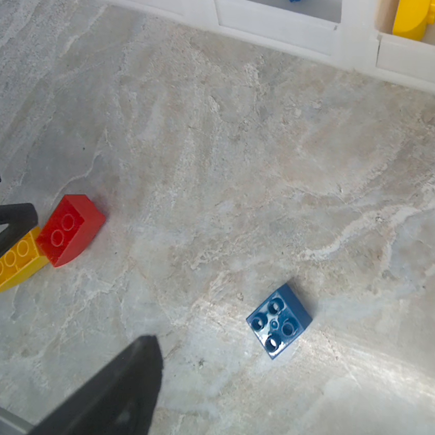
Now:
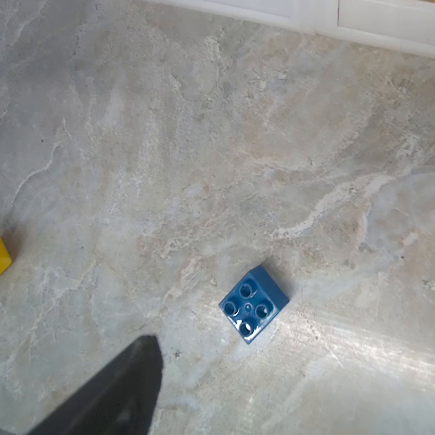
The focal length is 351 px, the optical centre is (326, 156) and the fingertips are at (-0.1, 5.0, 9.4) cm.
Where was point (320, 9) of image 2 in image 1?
[360, 51]
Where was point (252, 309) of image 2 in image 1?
[279, 326]
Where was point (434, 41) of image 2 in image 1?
out of view
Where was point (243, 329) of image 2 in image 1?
[269, 345]
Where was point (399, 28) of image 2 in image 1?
[434, 73]
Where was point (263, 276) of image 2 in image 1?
[289, 294]
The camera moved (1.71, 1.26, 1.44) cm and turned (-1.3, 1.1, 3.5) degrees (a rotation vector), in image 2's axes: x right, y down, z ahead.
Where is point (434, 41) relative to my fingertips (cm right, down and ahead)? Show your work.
Match in image 1: out of view, so can't triangulate
Depth ≈ 19.5 cm
Right of the camera ≈ 6.0 cm
Down from the camera ≈ -6.0 cm
Offset = (right, down, depth) - fingertips = (6.0, -6.0, 19.5) - (-0.1, 5.0, 9.4) = (6.1, -11.0, 10.1) cm
Between the fingers? no
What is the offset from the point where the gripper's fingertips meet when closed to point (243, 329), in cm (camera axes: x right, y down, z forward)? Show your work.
Match in image 1: (269, 345)
Lens distortion: small
Without the rotation = (269, 345) rotated by (1.3, -1.1, -3.5) degrees = (274, 339)
Shift in x = 274 - 243 = 31 px
Pixels from centre = 274 - 326 = -52 px
Depth = (focal length * move right - pixels from centre * move ahead) / shift = (351 * 1.71 - (-52) * 1.44) / 31 = (600.21 - (-74.88)) / 31 = 675.09 / 31 = 21.8 cm
Right of the camera ≈ -5.1 cm
Down from the camera ≈ 10.1 cm
Offset = (right, down, depth) - fingertips = (-5.1, 10.1, 21.8) - (-0.1, 5.0, 9.4) = (-5.0, 5.1, 12.4) cm
Between the fingers? no
